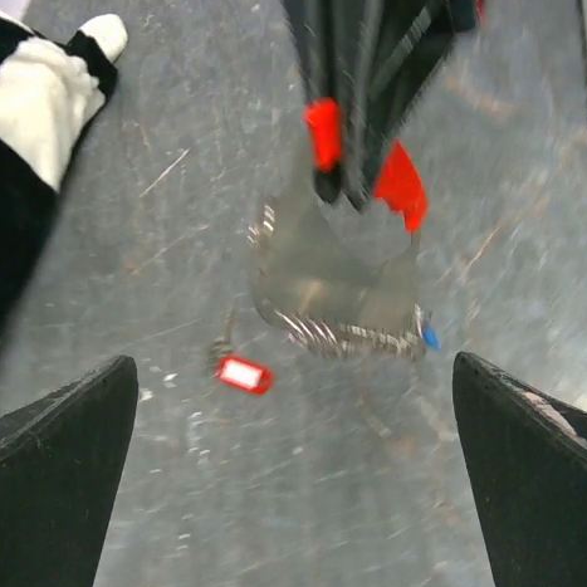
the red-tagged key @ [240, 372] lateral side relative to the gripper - left
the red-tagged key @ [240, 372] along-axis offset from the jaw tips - 14.8 centimeters
